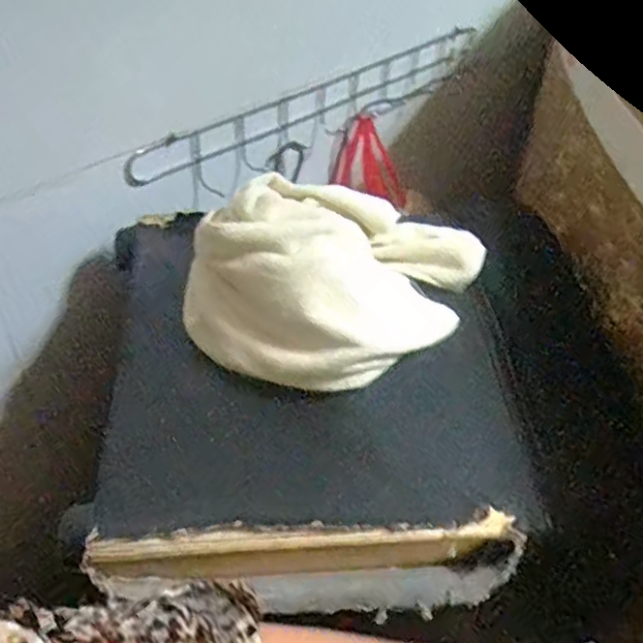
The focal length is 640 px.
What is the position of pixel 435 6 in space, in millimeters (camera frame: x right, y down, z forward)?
(142, -393, 793)

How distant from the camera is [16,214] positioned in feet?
1.720

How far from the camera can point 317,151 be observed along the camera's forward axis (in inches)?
29.72

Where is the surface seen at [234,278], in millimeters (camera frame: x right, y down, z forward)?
(-57, -28, 415)

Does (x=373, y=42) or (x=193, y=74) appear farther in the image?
(x=373, y=42)

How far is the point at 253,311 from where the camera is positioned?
16.41 inches

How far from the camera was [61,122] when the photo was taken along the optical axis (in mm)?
470

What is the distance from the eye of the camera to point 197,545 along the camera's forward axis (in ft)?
1.180

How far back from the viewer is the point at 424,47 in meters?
0.825

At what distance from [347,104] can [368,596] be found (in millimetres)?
570

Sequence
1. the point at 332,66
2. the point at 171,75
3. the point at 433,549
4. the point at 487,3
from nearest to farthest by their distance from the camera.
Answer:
1. the point at 433,549
2. the point at 171,75
3. the point at 332,66
4. the point at 487,3

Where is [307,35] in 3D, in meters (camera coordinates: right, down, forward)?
(-0.015, -0.299, 0.664)

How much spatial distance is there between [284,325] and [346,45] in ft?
1.442

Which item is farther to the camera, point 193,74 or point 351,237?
point 193,74

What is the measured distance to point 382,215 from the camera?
49.4 cm

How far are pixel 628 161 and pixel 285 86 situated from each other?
35.9cm

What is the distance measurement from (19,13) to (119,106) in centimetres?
18.1

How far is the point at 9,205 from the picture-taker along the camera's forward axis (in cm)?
50.9

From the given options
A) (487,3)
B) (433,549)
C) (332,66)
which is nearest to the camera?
(433,549)

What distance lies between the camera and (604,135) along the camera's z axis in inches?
20.63

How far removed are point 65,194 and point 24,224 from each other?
4.3 cm

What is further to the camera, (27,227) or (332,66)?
(332,66)

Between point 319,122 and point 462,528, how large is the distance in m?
0.510
